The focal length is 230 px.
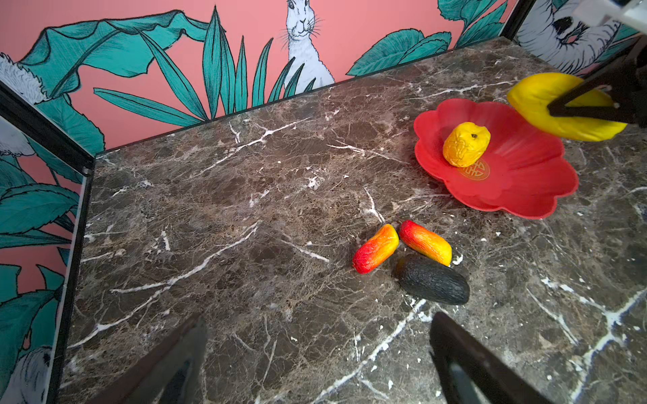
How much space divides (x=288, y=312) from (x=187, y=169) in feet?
1.092

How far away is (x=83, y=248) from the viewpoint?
0.375 m

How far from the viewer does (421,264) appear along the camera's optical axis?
0.995 ft

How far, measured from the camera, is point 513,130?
42.8 cm

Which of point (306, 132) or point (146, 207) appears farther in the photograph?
point (306, 132)

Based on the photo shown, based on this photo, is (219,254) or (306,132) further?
(306,132)

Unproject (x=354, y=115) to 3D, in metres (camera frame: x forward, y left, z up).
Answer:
(0.532, -0.083, 0.175)

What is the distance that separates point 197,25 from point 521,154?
2.080 ft

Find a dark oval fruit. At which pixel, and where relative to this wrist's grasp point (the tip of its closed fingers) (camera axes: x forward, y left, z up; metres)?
[432,279], offset (0.199, -0.147, -0.051)

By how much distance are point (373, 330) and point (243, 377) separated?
0.565ft

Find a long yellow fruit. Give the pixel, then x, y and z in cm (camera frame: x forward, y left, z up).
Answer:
[543, 103], at (28.9, -28.6, 11.0)

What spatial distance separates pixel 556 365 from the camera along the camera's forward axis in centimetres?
27.9

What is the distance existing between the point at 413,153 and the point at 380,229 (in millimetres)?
197

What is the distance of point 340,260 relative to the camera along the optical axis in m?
0.353

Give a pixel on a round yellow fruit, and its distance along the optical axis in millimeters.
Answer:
(465, 144), 385 millimeters

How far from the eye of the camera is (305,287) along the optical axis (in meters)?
0.334

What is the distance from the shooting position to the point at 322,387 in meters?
0.275

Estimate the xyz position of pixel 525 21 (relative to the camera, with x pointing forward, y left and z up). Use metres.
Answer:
(0.653, -0.594, 0.470)

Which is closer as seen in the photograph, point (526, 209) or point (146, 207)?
point (526, 209)

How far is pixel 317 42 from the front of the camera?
517 mm
